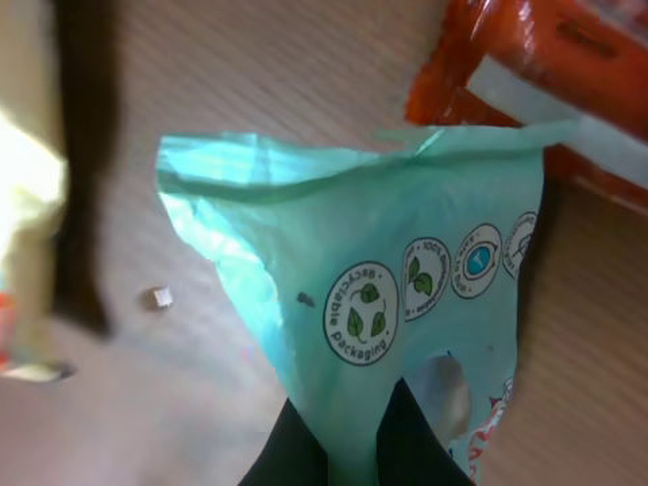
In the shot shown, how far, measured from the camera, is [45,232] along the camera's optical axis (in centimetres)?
14.4

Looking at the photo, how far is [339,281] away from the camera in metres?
0.064

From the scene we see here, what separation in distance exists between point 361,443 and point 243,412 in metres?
0.125

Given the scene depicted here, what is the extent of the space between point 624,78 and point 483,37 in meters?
0.037

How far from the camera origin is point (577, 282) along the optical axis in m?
0.133

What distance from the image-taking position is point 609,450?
14.8 cm

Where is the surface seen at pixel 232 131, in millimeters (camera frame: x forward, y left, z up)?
(142, 29, 36)

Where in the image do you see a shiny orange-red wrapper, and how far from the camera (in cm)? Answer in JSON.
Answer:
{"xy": [610, 110], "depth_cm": 11.1}

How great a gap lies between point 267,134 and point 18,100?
7.0 cm

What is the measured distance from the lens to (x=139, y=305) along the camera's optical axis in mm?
171

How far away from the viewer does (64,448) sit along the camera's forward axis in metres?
0.204

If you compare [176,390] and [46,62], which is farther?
[176,390]

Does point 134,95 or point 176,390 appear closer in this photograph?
point 134,95

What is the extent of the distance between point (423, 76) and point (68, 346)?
0.174 meters

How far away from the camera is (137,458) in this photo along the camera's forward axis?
0.197 meters

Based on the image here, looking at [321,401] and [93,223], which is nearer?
[321,401]

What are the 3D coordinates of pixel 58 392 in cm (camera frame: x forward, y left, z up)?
(19.4, 11.6, -6.5)

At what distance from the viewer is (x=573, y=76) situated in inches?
4.31

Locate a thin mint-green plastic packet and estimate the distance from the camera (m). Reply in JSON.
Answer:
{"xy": [361, 257], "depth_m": 0.065}
